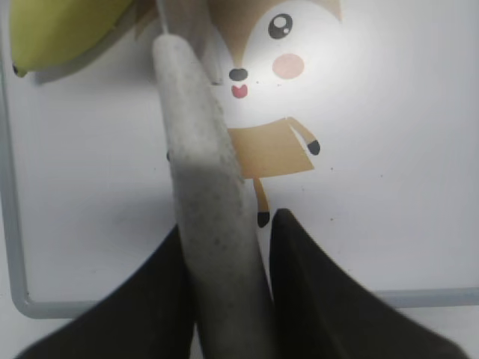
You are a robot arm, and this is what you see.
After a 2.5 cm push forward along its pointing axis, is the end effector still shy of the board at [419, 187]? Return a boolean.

true

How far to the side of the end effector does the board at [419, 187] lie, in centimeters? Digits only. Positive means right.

+8.0

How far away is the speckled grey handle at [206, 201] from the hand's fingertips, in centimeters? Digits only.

4.0

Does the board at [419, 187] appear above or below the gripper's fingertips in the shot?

above

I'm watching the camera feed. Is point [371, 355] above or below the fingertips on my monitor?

below

